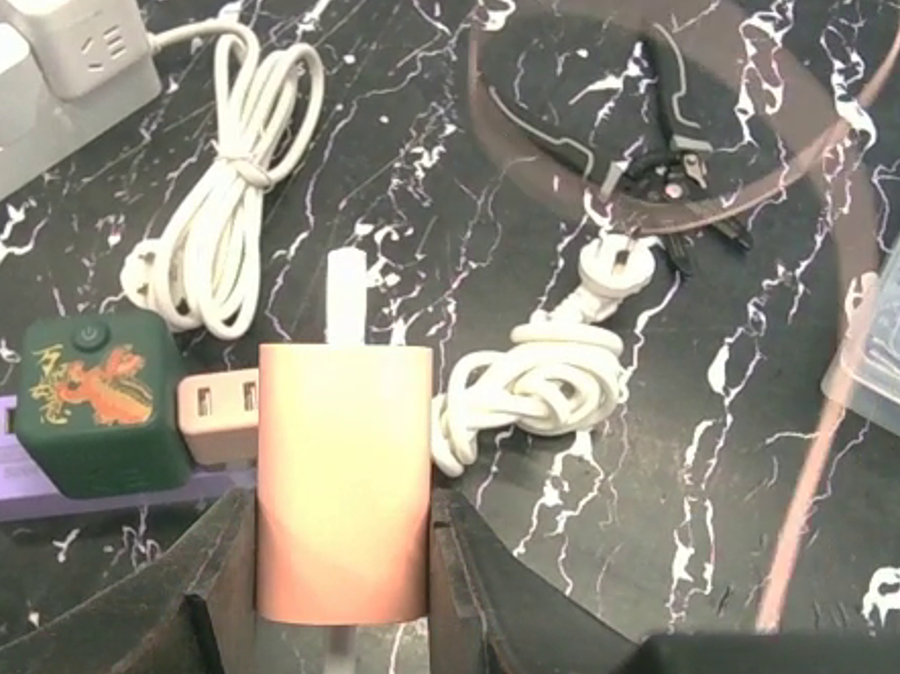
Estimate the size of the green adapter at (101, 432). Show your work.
True span ≈ 7.4 cm
Endpoints: (91, 315), (107, 496)
Span in pixels = sqrt((107 - 91)^2 + (496 - 315)^2) = 182 px
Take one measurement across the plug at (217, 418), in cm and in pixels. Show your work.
True span ≈ 3.8 cm
Endpoints: (217, 373), (217, 465)
Span in pixels = 465 - 373 = 92 px
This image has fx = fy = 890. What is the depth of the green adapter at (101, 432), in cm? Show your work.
Distance = focal length * true span / span in pixels = 890 * 7.4 / 182 = 36.2 cm
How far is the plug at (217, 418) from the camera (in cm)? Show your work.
Distance = focal length * true span / span in pixels = 890 * 3.8 / 92 = 36.8 cm
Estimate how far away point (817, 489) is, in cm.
41.3
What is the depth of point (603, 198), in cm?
47.1
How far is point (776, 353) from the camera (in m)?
0.44
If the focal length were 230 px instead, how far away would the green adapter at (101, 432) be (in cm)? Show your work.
Distance = focal length * true span / span in pixels = 230 * 7.4 / 182 = 9.4 cm
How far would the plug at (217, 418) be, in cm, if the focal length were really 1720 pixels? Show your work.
Distance = focal length * true span / span in pixels = 1720 * 3.8 / 92 = 71.0 cm
